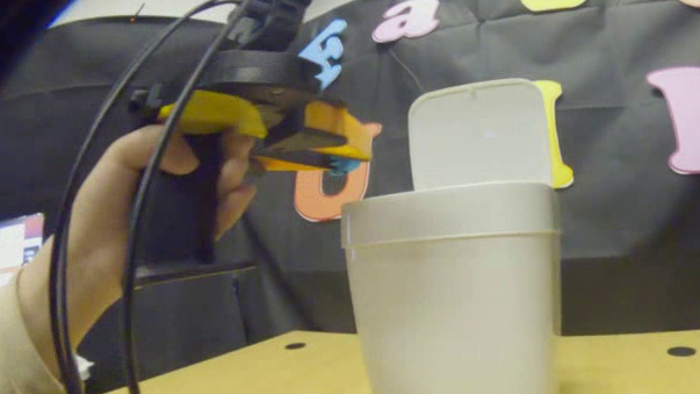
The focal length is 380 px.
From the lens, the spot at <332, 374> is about 23.9 inches away.
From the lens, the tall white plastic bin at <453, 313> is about 10.8 inches away.
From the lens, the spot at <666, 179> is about 20.5 inches away.
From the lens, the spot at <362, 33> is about 47.3 inches away.
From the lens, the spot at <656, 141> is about 21.6 inches away.
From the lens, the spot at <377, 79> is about 42.7 inches away.
